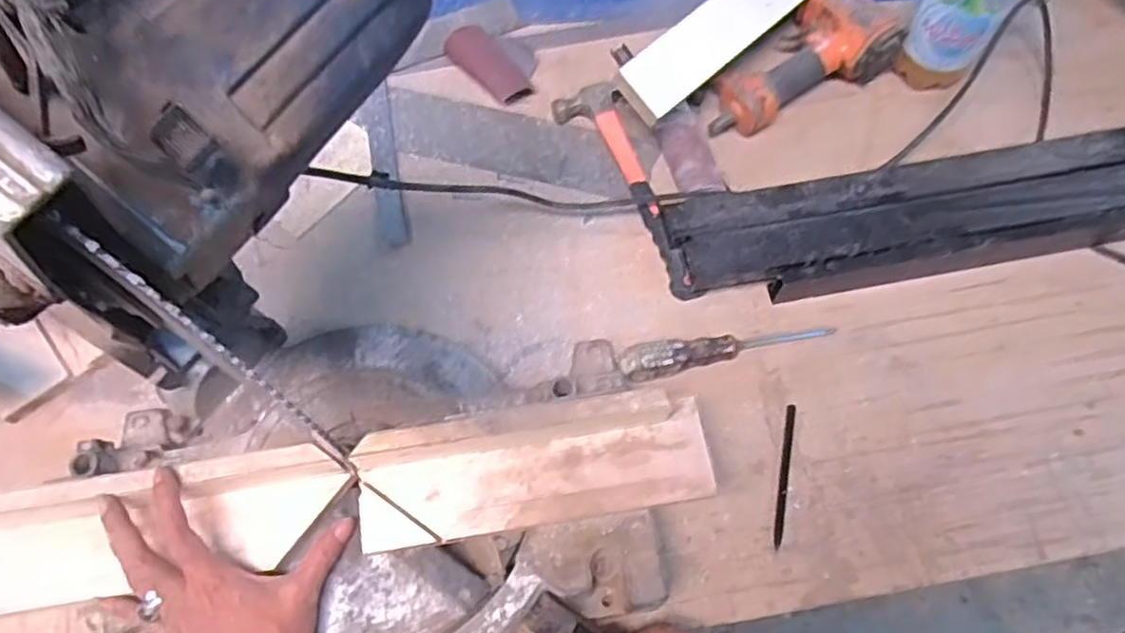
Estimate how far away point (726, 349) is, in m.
0.64
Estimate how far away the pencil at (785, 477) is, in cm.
64.2
